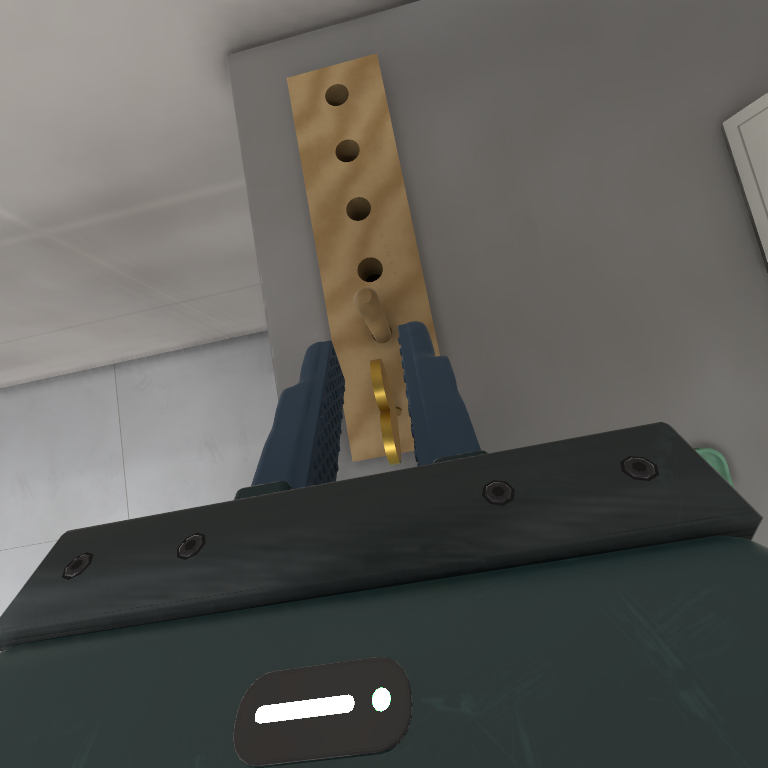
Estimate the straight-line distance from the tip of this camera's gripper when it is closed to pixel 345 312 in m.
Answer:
0.12

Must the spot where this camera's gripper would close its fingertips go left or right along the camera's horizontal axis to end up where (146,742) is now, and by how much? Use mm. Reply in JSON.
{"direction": "left", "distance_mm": 20}

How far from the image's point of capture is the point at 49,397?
1168 mm

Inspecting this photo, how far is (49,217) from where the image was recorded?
1.649 feet

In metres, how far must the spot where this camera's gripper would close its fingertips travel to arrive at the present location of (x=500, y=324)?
0.17

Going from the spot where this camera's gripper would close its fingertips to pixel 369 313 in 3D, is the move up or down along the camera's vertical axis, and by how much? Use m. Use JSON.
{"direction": "up", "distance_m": 0.024}

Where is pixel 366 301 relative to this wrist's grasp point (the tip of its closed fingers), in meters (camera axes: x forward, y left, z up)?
(0.033, 0.003, 0.028)

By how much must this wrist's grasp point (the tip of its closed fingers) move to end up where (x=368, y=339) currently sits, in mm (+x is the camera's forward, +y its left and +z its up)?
(109, 5, 18)

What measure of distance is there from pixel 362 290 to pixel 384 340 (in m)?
0.07

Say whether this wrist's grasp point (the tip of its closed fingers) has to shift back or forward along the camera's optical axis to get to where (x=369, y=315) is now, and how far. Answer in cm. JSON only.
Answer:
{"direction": "forward", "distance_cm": 4.6}

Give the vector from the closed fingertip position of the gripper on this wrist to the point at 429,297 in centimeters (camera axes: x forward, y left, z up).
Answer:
(14.3, -4.0, 5.5)

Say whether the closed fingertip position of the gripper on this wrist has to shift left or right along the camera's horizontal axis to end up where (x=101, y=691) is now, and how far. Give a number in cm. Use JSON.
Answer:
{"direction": "left", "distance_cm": 2.9}

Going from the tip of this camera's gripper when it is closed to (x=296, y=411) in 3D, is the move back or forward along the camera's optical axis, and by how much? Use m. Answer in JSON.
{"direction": "back", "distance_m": 0.041}

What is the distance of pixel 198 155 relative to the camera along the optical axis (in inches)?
17.64

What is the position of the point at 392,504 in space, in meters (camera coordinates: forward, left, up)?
(0.061, -0.001, -0.019)

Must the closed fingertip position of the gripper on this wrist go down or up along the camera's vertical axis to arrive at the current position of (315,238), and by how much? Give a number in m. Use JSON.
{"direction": "up", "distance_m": 0.092}

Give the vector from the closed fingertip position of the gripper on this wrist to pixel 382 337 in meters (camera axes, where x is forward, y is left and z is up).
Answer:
(0.096, -0.004, 0.018)

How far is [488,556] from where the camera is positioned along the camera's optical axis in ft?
0.17
